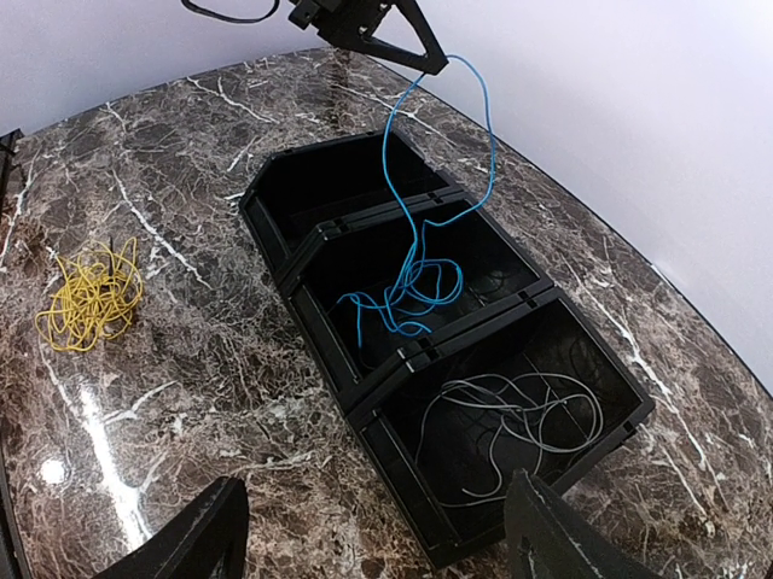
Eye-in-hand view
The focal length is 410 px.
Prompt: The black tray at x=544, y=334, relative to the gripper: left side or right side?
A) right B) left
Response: A)

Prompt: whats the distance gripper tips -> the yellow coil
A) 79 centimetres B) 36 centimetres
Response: B)

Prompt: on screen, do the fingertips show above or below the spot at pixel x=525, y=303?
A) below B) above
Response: A)

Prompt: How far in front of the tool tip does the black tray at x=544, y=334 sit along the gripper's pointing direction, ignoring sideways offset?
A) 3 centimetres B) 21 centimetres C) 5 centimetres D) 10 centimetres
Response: B)

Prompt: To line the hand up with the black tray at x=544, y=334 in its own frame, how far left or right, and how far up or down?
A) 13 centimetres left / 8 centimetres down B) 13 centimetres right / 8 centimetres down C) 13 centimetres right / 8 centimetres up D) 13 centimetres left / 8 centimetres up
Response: B)

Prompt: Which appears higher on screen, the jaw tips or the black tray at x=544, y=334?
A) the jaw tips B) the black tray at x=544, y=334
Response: B)

